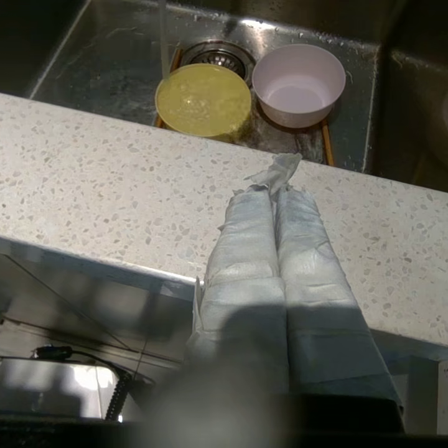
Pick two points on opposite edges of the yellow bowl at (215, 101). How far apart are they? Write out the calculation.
Real size ≈ 12.2 cm
Opposite edges: (156, 92), (250, 107)
Apparent size = √((250 − 156)² + (107 − 92)²) = 95 px
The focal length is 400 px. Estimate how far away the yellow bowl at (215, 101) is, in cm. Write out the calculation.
Depth = focal length × real size / apparent size = 400 × 12.2 / 95 = 51.4 cm
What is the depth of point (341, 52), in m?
0.60
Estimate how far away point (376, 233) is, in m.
0.25
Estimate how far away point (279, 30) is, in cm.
61.4
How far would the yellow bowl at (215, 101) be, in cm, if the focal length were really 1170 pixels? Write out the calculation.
Depth = focal length × real size / apparent size = 1170 × 12.2 / 95 = 150.3 cm
